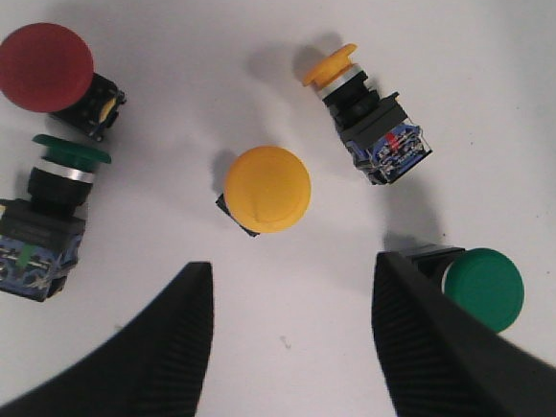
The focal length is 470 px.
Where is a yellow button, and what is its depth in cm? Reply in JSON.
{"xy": [266, 189], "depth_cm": 21.0}
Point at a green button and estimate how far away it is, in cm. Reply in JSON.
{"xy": [484, 283], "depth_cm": 23.1}
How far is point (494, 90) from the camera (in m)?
0.324
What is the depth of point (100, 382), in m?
0.068
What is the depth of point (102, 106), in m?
0.237
